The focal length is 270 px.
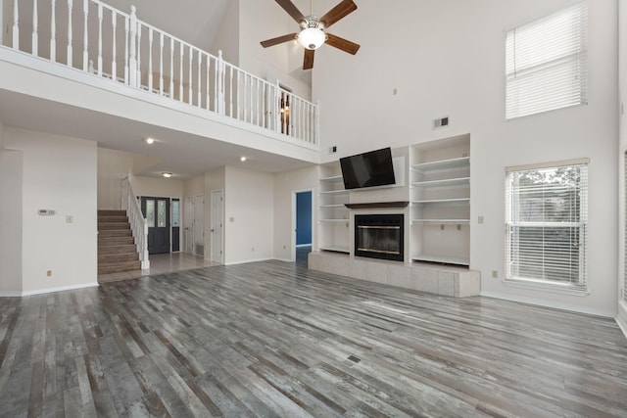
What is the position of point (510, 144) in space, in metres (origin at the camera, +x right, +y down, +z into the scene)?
(3.16, -1.04, 4.37)

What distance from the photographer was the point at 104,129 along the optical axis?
177 inches

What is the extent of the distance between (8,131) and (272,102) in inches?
189

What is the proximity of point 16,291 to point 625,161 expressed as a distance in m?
8.97

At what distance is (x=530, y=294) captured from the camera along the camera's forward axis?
417 centimetres

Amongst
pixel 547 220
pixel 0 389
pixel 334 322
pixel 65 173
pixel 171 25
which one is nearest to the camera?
pixel 0 389

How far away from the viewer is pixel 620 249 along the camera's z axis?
3.44m

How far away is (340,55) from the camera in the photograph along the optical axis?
22.4ft

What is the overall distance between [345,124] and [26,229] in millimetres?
6488

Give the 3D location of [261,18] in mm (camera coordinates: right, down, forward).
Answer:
(-1487, -5420, 7738)

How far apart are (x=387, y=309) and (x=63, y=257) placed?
225 inches

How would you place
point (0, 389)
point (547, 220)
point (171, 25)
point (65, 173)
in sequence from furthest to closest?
point (171, 25) > point (65, 173) > point (547, 220) > point (0, 389)

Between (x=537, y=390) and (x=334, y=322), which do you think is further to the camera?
(x=334, y=322)

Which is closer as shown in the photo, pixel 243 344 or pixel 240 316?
pixel 243 344

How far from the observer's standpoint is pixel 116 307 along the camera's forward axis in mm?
3949

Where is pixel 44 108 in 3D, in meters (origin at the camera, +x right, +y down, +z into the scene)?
(-3.60, -1.35, 3.65)

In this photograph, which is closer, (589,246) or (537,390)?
(537,390)

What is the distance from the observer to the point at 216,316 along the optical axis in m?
3.61

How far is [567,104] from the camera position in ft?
12.8

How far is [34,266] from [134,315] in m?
2.64

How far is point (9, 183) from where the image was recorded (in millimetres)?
4559

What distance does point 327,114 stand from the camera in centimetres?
714

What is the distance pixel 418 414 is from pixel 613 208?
12.8 ft
